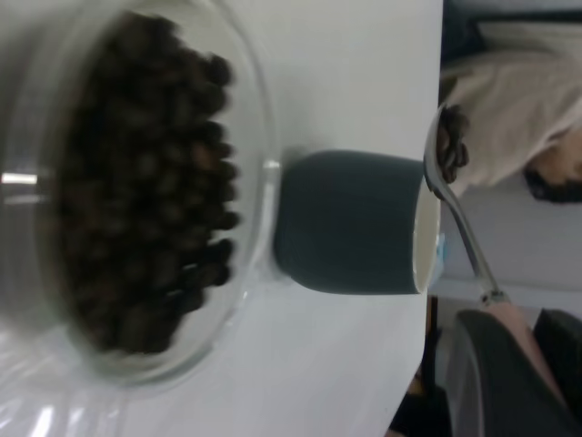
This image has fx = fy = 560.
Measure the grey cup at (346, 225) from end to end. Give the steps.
Physical size ≈ 9.0 cm
Endpoints: (344, 293), (350, 151)
Size in the image = √((350 - 344)² + (293 - 151)²) = 142 px
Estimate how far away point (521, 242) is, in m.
1.36
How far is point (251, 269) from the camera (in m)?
0.34
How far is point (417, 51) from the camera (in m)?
0.70
